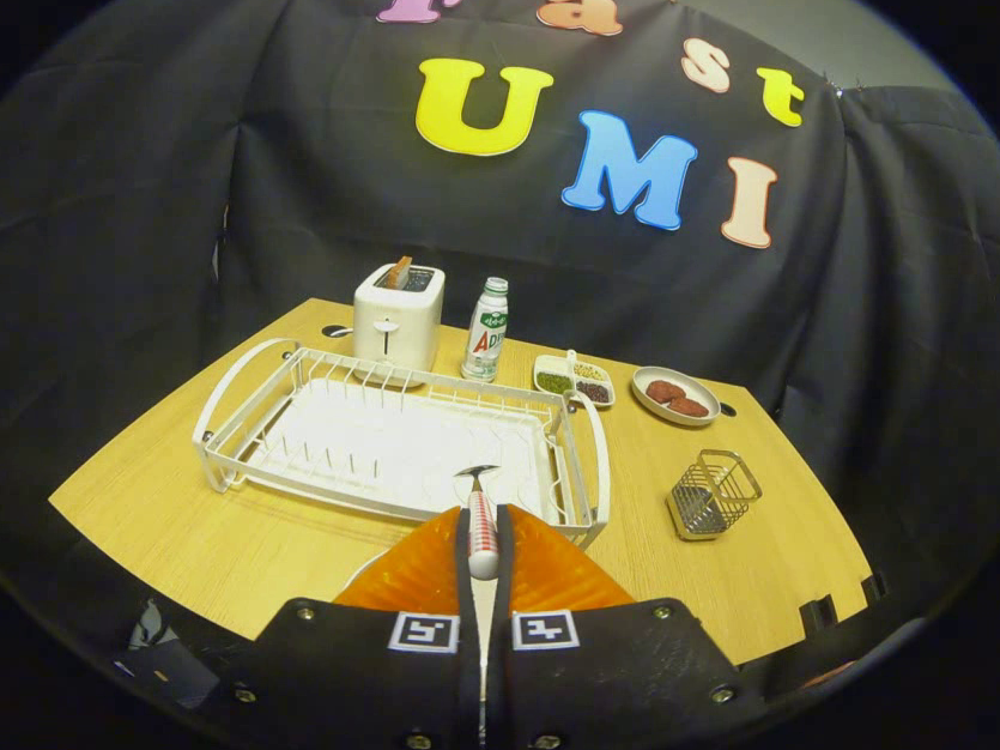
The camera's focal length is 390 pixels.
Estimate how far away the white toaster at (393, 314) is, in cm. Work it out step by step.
Actual size ≈ 13.0 cm
Edge pixels: (354, 309), (438, 320)
Apparent size = √((438 − 354)² + (320 − 309)²) = 85 px
Depth = focal length × actual size / apparent size = 390 × 13.0 / 85 = 59.6 cm
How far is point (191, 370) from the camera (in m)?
0.856
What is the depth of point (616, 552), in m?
0.384
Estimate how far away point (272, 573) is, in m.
0.280
